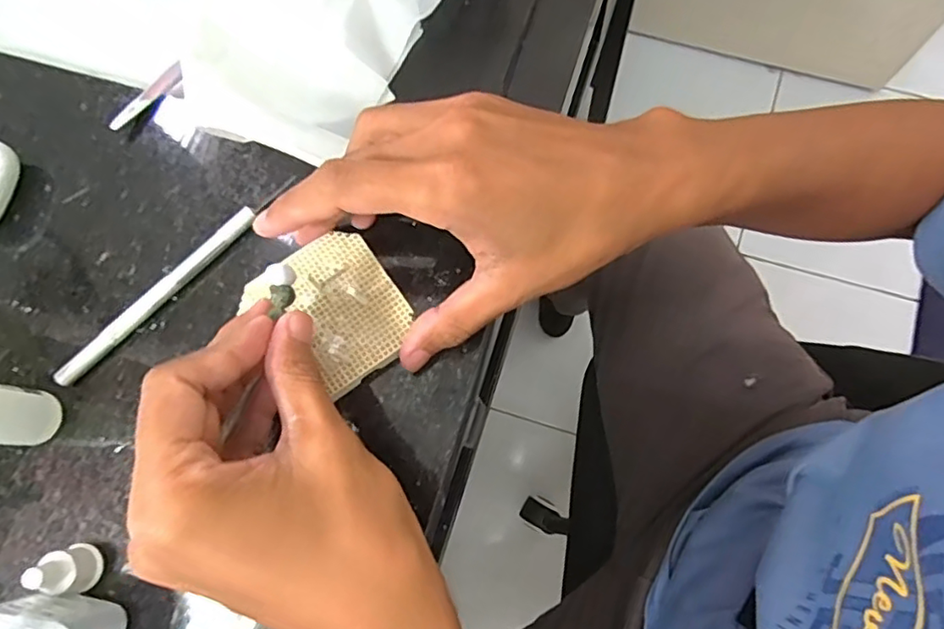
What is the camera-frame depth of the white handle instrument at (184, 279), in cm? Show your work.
Opposite edges: (56, 385), (286, 183)
Real size across the line of sight ≈ 14.4 cm
Size in the image = √((286 − 56)² + (385 − 183)²) = 306 px
Focal length ≈ 580 px
Depth = focal length × real size / size in the image = 580 × 14.4 / 306 = 27.3 cm
